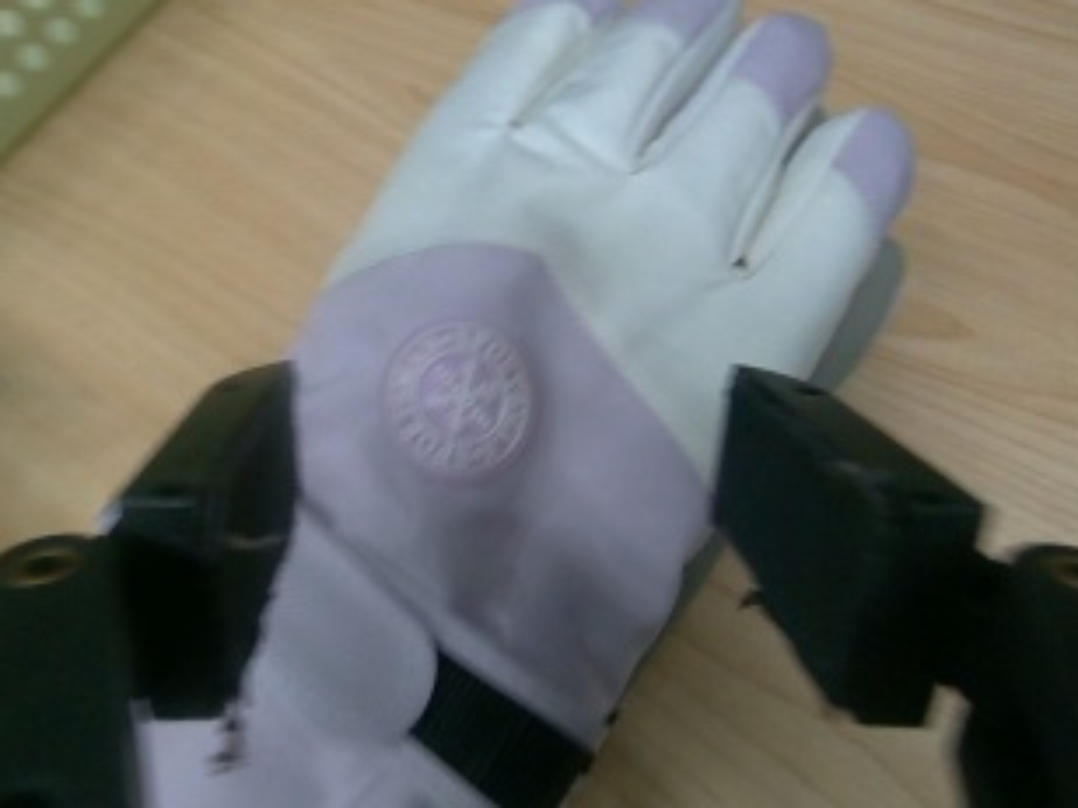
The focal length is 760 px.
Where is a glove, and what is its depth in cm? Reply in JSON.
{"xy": [617, 239], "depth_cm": 15.1}
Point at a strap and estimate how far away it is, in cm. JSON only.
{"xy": [491, 743], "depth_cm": 12.1}
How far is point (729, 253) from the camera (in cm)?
15.0
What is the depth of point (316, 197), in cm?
26.1
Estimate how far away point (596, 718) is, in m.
0.128
